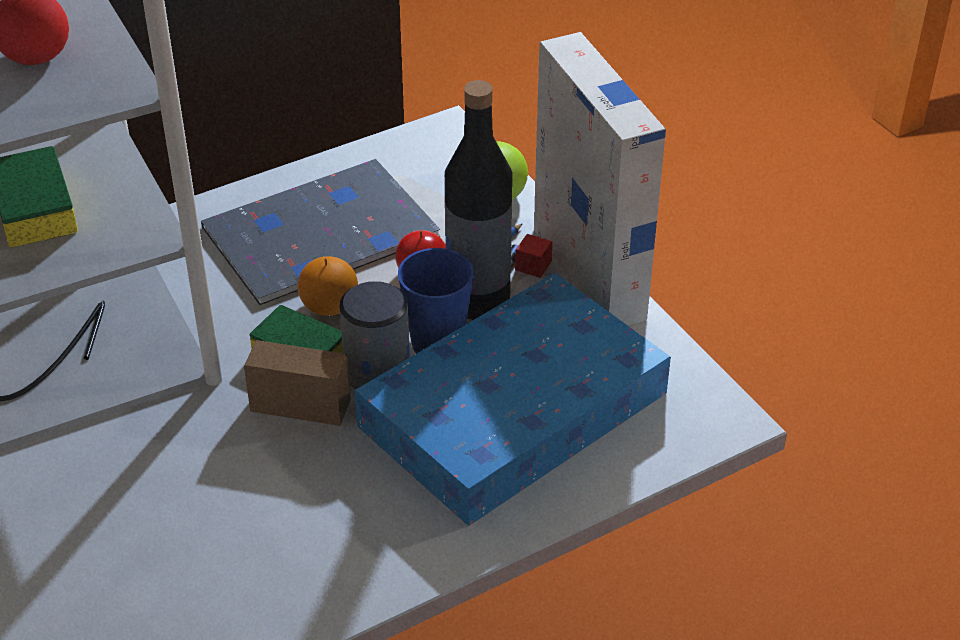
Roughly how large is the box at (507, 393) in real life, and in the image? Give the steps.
Real span ≈ 30.0 cm
Opposite edges: (401, 465), (619, 319)
Span in pixels = √((619 - 401)² + (465 - 319)²) = 262 px
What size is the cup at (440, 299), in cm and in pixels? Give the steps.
Real span ≈ 10.1 cm
Opposite edges: (430, 248), (448, 334)
Span in pixels = √((448 - 430)² + (334 - 248)²) = 88 px
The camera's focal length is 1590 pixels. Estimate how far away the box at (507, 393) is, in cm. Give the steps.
Distance from the camera = focal length · real span / span in pixels = 1590 · 30.0 / 262 = 182.1 cm
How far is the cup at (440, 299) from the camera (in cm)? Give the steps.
Distance from the camera = focal length · real span / span in pixels = 1590 · 10.1 / 88 = 182.5 cm
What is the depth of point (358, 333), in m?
1.712
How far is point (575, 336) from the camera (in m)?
1.761
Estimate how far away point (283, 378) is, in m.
1.707
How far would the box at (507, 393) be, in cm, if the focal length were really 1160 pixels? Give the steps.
Distance from the camera = focal length · real span / span in pixels = 1160 · 30.0 / 262 = 132.8 cm
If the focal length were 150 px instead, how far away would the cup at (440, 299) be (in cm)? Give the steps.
Distance from the camera = focal length · real span / span in pixels = 150 · 10.1 / 88 = 17.2 cm
